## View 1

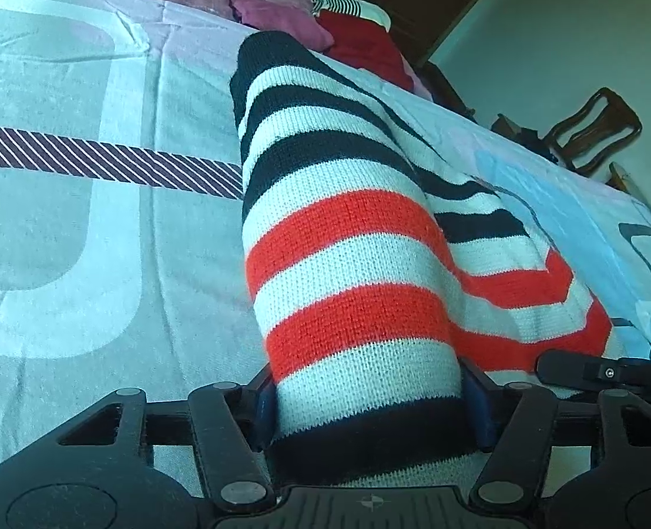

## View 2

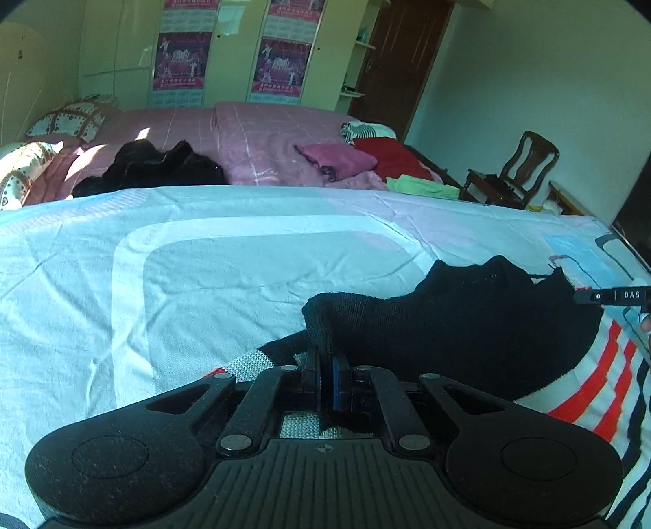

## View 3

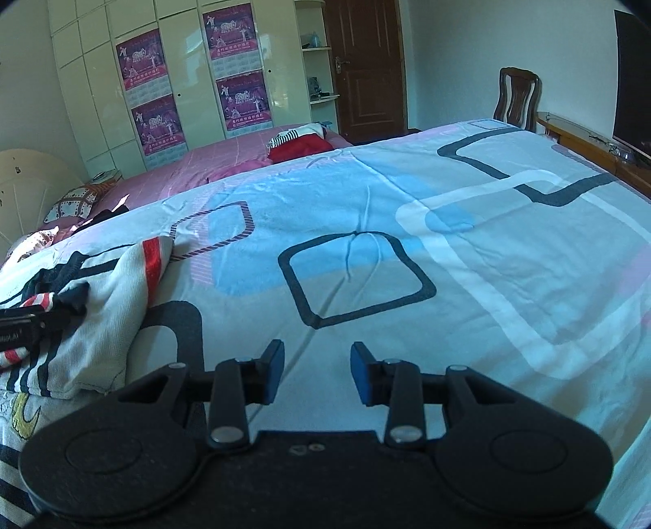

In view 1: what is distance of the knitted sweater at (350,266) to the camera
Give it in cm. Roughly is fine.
About 13 cm.
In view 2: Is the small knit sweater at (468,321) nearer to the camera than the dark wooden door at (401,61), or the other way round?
The small knit sweater.
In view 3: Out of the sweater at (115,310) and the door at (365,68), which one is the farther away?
The door.
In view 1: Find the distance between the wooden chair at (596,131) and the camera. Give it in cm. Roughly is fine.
About 199 cm.
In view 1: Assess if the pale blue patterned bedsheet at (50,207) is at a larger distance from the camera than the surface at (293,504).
Yes.
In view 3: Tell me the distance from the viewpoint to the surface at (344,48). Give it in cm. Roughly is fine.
About 235 cm.
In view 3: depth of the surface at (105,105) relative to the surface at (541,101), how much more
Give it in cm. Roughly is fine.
About 38 cm.
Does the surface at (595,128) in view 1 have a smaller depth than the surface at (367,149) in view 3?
No.
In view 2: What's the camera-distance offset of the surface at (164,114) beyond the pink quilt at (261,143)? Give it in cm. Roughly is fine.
About 27 cm.
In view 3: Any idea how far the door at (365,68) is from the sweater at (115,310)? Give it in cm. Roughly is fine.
About 322 cm.
